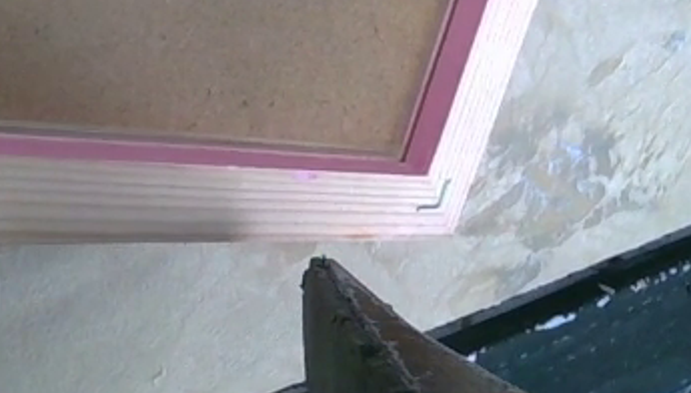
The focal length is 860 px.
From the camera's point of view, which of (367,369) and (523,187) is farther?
(523,187)

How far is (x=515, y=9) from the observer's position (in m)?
0.184

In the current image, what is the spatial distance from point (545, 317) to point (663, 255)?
0.223 feet

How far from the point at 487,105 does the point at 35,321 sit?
104 millimetres

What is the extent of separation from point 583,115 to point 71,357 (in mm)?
154

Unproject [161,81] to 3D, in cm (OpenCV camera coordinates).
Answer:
(-3.2, -2.0, 14.6)

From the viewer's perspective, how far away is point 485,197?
0.782ft

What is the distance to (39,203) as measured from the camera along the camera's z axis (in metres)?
0.139

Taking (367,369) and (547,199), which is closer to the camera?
(367,369)

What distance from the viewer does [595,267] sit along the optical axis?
1.054ft

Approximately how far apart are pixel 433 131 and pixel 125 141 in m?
0.069

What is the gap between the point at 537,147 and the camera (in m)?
0.243

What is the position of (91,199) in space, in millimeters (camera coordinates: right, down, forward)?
(-44, 1, 145)

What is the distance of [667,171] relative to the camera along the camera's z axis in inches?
11.51

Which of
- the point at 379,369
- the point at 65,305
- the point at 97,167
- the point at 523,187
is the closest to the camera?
the point at 379,369

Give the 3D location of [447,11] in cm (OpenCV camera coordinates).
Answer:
(2.1, -3.9, 18.5)

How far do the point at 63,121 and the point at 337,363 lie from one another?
61mm

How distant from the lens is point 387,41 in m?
0.177

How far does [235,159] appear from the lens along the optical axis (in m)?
0.159

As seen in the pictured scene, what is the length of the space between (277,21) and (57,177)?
50 millimetres

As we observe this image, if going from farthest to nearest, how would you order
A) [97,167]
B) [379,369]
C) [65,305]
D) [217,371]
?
[217,371]
[65,305]
[97,167]
[379,369]

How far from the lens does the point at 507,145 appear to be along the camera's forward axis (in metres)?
0.235

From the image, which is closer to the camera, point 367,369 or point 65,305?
point 367,369
